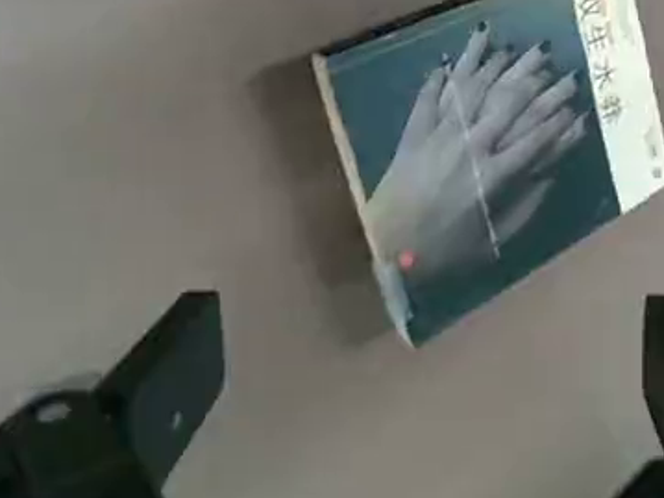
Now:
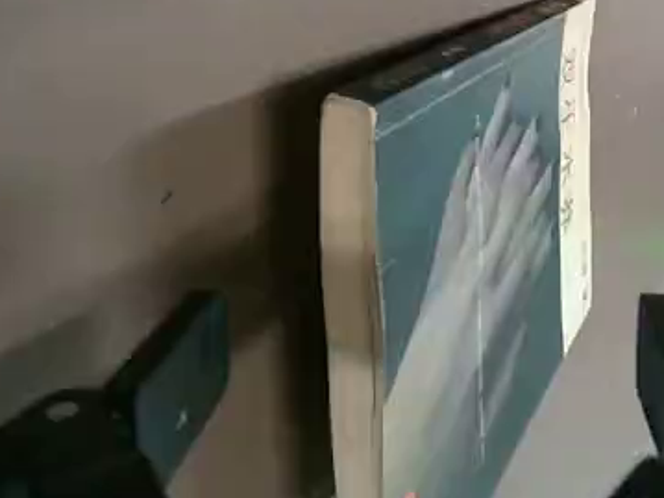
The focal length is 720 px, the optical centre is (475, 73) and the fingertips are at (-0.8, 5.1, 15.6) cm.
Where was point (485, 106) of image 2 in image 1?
[455, 44]
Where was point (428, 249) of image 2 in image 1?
[396, 130]
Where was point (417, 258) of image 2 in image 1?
[386, 136]
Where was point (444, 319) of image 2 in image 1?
[423, 168]
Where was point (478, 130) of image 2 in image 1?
[447, 59]
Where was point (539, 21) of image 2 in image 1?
out of view
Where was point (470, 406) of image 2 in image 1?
[474, 221]
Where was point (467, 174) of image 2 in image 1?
[438, 86]
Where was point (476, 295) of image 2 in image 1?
[466, 157]
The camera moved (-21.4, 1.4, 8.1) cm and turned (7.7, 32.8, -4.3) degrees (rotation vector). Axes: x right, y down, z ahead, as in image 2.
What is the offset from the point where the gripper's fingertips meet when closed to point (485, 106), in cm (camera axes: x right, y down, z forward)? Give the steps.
Same point in image 1: (455, 44)
Lens distortion: small
With the camera's turn undone = (455, 44) rotated by (-7.7, -32.8, 4.3) degrees = (-20, 128)
Parallax in x = -20 - 485 = -505 px
Pixels from centre = -20 - 475 = -495 px
Depth = (focal length × move right - pixels from centre × move ahead) / parallax = (720 × (-21.4) - (-495) × 8.1) / (-505) = (-15408 - (-4009.5)) / (-505) = -11398.5 / (-505) = 22.6 cm
Right of the camera = (x - centre x) × depth / focal length = (485 - 475) × 22.6 / 720 = 0.3 cm
Down from the camera = (y - centre y) × depth / focal length = (106 - 73) × 22.6 / 720 = 1.0 cm
From the fingertips = (right, down, depth) - fingertips = (0.3, 1.0, 22.6) - (-0.8, 5.1, 15.6) = (1.1, -4.1, 7.0) cm
If I closed now, would that point be between the fingertips? no
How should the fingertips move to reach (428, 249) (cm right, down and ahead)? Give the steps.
Same point in image 1: (396, 130)
Lens distortion: small
With the camera's turn undone = (396, 130) rotated by (-7.7, -32.8, 4.3) degrees = (-129, 236)
Parallax in x = -129 - 428 = -557 px
Pixels from centre = -129 - 475 = -604 px
Depth = (focal length × move right - pixels from centre × move ahead) / parallax = (720 × (-21.4) - (-604) × 8.1) / (-557) = (-15408 - (-4892.4)) / (-557) = -10515.6 / (-557) = 18.9 cm
Right of the camera = (x - centre x) × depth / focal length = (428 - 475) × 18.9 / 720 = -1.2 cm
Down from the camera = (y - centre y) × depth / focal length = (249 - 73) × 18.9 / 720 = 4.6 cm
From the fingertips = (right, down, depth) - fingertips = (-1.2, 4.6, 18.9) - (-0.8, 5.1, 15.6) = (-0.4, -0.5, 3.3) cm
If I closed now, would that point be between the fingertips? no
